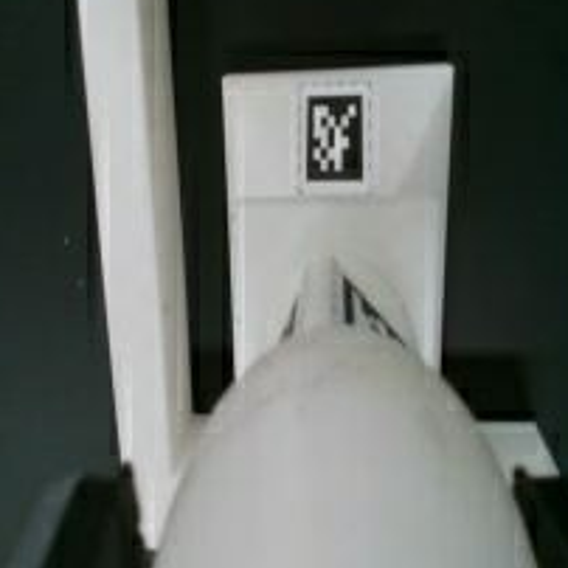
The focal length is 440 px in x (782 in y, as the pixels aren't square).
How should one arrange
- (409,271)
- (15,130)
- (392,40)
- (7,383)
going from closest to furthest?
(409,271), (392,40), (15,130), (7,383)

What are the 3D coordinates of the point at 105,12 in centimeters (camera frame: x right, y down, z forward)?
(-5.9, -5.0, 14.8)

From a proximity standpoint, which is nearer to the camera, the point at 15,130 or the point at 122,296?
the point at 122,296

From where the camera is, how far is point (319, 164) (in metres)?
0.160

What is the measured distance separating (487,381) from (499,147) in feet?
0.187

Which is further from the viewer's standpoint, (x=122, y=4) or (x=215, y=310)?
(x=215, y=310)

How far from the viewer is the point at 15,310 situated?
0.677ft

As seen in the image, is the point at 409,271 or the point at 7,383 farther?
the point at 7,383

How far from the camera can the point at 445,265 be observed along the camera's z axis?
184 millimetres

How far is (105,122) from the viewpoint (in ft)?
0.506

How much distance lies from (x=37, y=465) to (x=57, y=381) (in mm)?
30

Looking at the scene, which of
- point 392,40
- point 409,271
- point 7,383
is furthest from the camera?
point 7,383

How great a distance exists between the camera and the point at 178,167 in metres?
0.186

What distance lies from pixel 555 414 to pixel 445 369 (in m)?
0.049

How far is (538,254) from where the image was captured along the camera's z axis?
17.9cm

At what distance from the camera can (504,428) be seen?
190 mm

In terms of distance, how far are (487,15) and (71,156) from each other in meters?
0.170

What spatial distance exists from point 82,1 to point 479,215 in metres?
0.153

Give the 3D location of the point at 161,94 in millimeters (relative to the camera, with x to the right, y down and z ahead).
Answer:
(-46, -40, 168)

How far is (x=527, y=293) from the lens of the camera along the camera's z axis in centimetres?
18.3

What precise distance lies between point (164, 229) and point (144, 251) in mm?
11

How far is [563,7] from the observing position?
161 mm

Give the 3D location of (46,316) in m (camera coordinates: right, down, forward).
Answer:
(-0.108, 0.008, 0.206)
